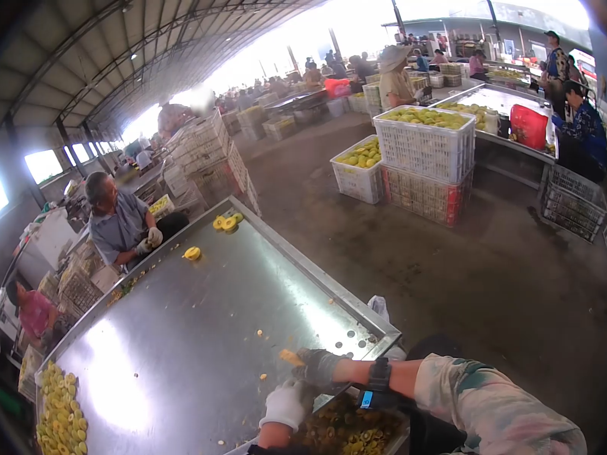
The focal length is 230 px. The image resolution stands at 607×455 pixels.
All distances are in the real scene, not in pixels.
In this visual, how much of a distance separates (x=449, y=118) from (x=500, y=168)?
823 millimetres

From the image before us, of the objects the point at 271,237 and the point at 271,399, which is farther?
the point at 271,237

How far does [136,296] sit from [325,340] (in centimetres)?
89.8

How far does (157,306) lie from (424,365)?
3.028 ft

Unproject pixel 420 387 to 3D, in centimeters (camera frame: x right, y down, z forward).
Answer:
(19.0, 26.1, 27.9)

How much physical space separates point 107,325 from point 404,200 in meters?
1.711

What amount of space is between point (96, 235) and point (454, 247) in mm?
1863

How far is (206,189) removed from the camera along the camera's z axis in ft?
4.586

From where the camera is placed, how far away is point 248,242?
88.6 cm

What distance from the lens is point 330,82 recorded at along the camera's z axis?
3097mm

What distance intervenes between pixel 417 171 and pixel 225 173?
1.099 meters

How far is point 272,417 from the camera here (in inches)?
12.42

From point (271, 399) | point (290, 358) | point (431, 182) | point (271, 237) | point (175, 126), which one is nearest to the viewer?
point (271, 399)

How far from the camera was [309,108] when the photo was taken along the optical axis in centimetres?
286.8

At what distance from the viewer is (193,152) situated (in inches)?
48.66

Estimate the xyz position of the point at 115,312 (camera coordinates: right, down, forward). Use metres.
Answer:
(-0.919, 0.401, 0.797)

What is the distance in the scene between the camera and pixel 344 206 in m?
1.564

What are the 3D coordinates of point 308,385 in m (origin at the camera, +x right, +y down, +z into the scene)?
(0.007, 0.306, 0.375)

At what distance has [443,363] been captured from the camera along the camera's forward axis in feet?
0.920

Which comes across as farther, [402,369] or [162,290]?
[162,290]

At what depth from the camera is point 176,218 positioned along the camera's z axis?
124.0cm

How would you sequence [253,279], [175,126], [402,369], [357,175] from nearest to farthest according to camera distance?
[402,369], [253,279], [357,175], [175,126]

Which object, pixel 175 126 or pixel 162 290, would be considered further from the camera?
pixel 175 126
